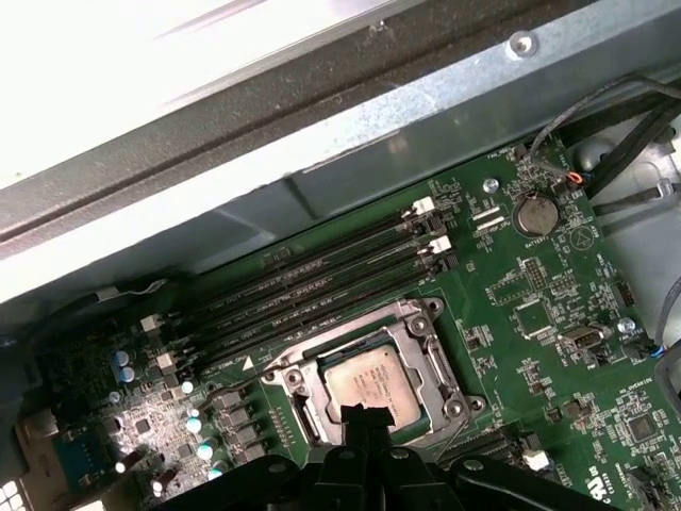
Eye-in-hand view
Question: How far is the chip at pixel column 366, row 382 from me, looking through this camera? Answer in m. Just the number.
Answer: 0.213

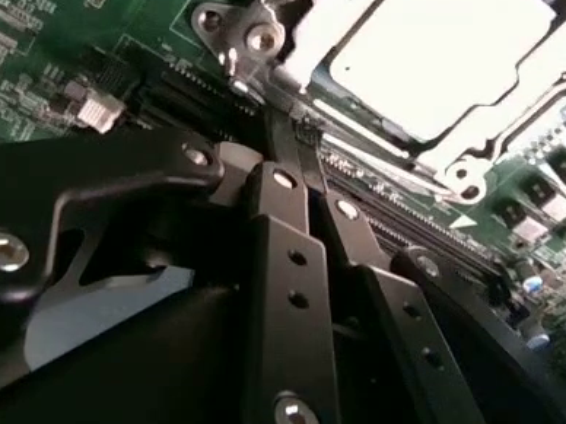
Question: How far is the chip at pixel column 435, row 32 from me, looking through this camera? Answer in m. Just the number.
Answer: 0.138

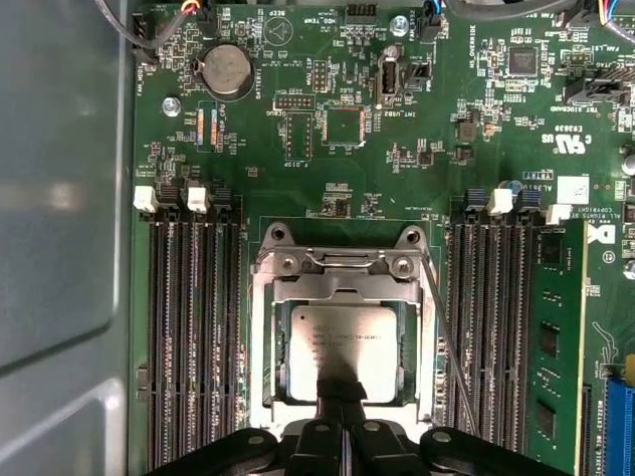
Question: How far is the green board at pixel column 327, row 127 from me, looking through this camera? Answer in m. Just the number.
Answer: 0.165

